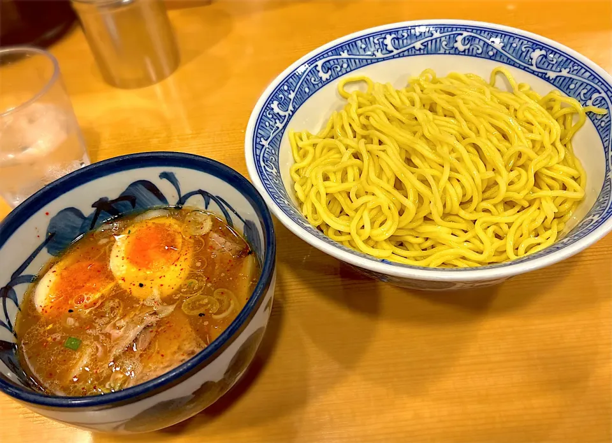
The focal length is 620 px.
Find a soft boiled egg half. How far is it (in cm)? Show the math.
Pixel: (151, 258)
Opposite edges: (122, 286), (180, 228)
Size in pixels = √((180 - 122)² + (286 - 228)²) = 82 px
Real size ≈ 4.6 cm
Distance = focal length × real size / size in pixels = 620 × 4.6 / 82 = 34.8 cm
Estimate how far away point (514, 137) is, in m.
0.388
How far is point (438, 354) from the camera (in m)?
0.345
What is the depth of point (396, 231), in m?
0.372
